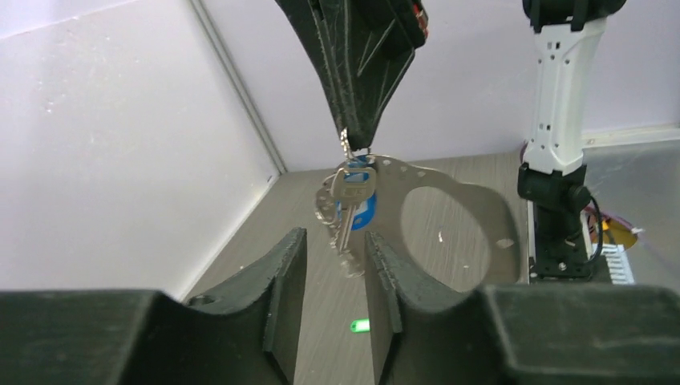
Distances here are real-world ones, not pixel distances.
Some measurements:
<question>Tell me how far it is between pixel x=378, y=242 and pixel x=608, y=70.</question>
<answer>79.4cm</answer>
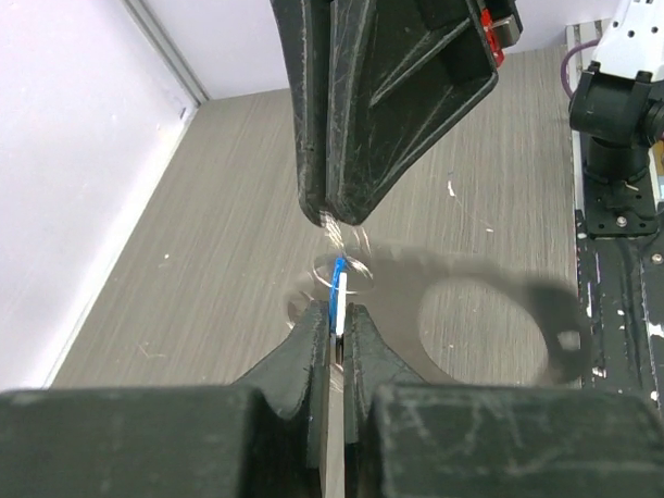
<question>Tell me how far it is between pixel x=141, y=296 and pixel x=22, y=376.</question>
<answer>20.1cm</answer>
